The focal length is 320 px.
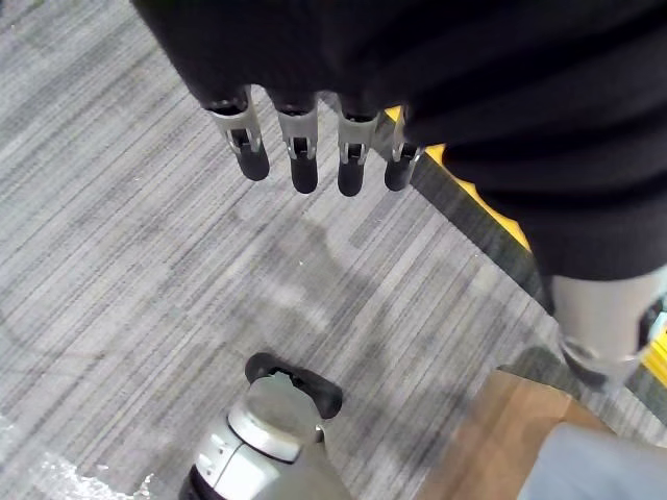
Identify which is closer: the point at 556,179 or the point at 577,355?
the point at 556,179

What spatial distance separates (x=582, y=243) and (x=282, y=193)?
56.8cm

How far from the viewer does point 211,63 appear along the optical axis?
0.07m

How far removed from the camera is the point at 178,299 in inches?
21.57

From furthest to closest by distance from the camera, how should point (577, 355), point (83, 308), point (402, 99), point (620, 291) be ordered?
point (83, 308) → point (577, 355) → point (620, 291) → point (402, 99)

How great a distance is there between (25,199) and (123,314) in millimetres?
236

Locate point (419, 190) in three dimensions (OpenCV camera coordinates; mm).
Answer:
(160, -159, 660)

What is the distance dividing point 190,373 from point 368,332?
12.46 inches

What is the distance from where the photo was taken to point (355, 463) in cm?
59.0

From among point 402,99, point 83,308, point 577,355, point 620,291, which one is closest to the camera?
point 402,99

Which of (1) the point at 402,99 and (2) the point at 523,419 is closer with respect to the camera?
(1) the point at 402,99

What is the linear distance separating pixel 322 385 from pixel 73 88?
2.165 feet

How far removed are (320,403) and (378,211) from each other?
0.37m

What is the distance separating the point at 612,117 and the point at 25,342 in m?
0.70

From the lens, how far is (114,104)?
549mm

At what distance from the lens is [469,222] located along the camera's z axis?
2.227 ft

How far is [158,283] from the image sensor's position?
543mm

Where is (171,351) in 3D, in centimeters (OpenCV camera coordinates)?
(-28.2, 13.9, 54.0)

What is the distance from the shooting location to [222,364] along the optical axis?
1.821 feet

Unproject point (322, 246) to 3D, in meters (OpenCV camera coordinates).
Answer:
(-0.035, -0.041, 0.607)

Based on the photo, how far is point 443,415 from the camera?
0.63 m

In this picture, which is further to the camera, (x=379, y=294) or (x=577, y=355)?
(x=379, y=294)

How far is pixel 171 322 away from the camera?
1.782 feet
